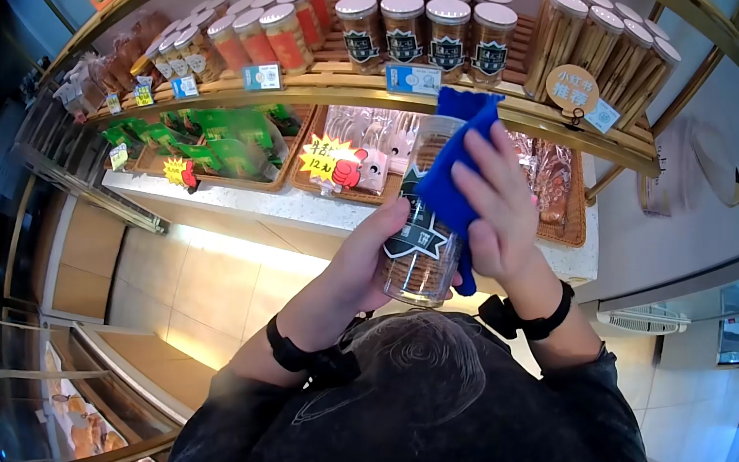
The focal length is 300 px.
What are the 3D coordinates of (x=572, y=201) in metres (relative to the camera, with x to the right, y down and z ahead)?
(0.547, -0.087, 0.675)

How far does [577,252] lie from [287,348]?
0.77m

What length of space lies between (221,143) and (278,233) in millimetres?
452

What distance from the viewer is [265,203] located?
2.886 ft

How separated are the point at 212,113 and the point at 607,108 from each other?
0.98 m

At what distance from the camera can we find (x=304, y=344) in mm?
282

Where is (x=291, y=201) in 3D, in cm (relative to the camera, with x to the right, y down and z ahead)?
(-23.5, -8.8, 87.5)

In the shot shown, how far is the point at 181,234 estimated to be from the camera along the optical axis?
1.86 m

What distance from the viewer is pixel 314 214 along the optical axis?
852 millimetres

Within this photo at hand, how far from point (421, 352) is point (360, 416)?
12.8 cm

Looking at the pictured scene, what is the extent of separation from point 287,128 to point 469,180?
82.6 cm

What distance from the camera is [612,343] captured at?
0.92 metres

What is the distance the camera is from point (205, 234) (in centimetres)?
199.5

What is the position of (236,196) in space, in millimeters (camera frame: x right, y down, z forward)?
(-452, -121, 940)

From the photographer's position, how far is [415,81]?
0.44 meters

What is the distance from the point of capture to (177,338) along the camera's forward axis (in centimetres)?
161.0

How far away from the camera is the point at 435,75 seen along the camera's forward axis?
0.42 metres

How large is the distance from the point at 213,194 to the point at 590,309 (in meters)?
1.46
